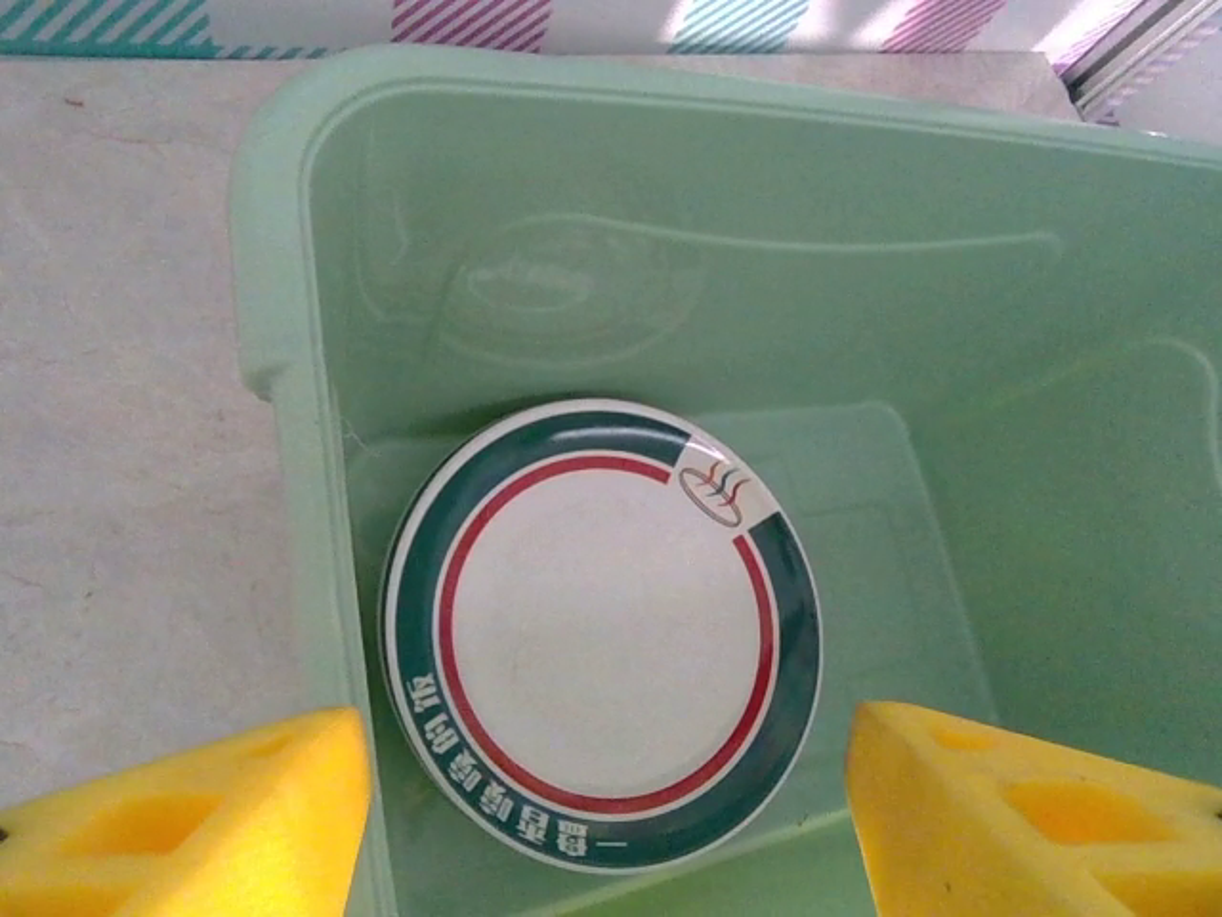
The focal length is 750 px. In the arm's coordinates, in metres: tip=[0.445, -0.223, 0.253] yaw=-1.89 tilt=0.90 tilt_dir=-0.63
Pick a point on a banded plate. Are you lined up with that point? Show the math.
Banded plate: at (602, 631)
Going straight down, the gripper lands at: (412, 758)
Gap right in the image: about 0.070 m
Gap up in the image: about 0.046 m
Image right, in the arm's axes = (cos(yaw), sin(yaw)) = (cos(-1.89), sin(-1.89)) = (-0.314, -0.949)
Image up, in the arm's axes = (-sin(yaw), cos(yaw)) = (0.949, -0.314)
Move = gap right * image right + gap up * image up = 0.070 * (-0.314, -0.949) + 0.046 * (0.949, -0.314) = (0.022, -0.081) m
New position = tip + move = (0.445, -0.223) + (0.022, -0.081) = (0.467, -0.304) m
Distance to move = sqrt(0.022^2 + (-0.081)^2) = 0.084 m
Lined up (within 0.02 m)? 0.084 >= 0.02, so no
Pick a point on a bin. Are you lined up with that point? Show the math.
Bin: at (287, 383)
Going straight down, the gripper lands at: (412, 758)
Gap right in the image: about -0.045 m
Gap up in the image: about 0.060 m
Image right, in the arm's axes = (cos(yaw), sin(yaw)) = (cos(-1.89), sin(-1.89)) = (-0.314, -0.949)
Image up, in the arm's axes = (-sin(yaw), cos(yaw)) = (0.949, -0.314)
Move = gap right * image right + gap up * image up = -0.045 * (-0.314, -0.949) + 0.060 * (0.949, -0.314) = (0.071, 0.024) m
New position = tip + move = (0.445, -0.223) + (0.071, 0.024) = (0.516, -0.199) m
Distance to move = sqrt(0.071^2 + 0.024^2) = 0.075 m
Lined up (within 0.02 m)? 0.075 >= 0.02, so no
